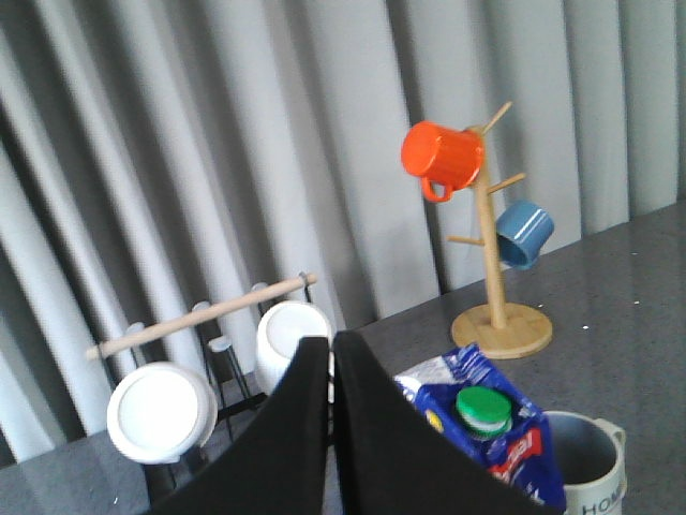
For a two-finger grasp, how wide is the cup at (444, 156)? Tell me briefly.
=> 0.084 m or so.
